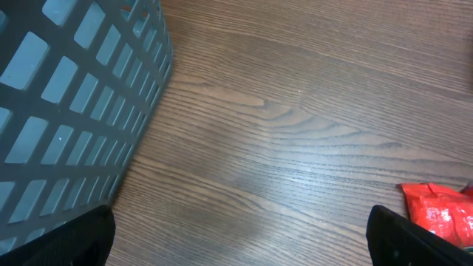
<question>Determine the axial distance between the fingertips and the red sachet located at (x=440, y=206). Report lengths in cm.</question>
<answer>approx. 13.4 cm</answer>
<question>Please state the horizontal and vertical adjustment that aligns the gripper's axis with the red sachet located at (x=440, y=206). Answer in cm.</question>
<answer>right: 22.9 cm, down: 11.9 cm</answer>
